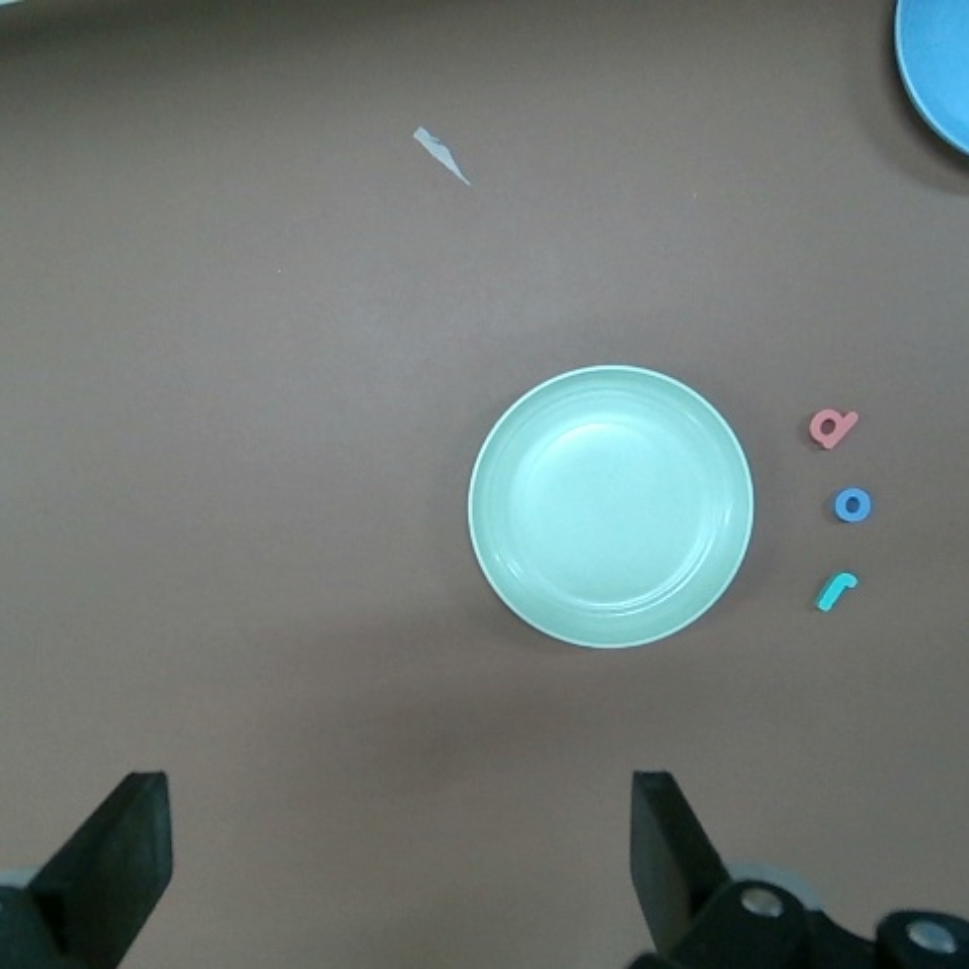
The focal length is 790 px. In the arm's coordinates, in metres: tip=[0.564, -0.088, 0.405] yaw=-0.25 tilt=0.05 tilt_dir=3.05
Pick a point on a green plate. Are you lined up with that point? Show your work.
Green plate: pixel (608, 507)
Spot straight below the gripper: (468, 524)
Error right in the image ≈ 0.101 m
Error up in the image ≈ 0.011 m
Image right, in the arm's axes = (cos(yaw), sin(yaw)) = (cos(-0.25), sin(-0.25)) = (0.969, -0.247)
Image up, in the arm's axes = (-sin(yaw), cos(yaw)) = (0.247, 0.969)
Move = error right * image right + error up * image up = 0.101 * (0.969, -0.247) + 0.011 * (0.247, 0.969) = (0.101, -0.014) m
New position = tip + move = (0.564, -0.088) + (0.101, -0.014) = (0.665, -0.102) m
Distance to move = sqrt(0.101^2 + (-0.014)^2) = 0.102 m
Lined up (within 0.02 m)? 0.102 >= 0.02, so no
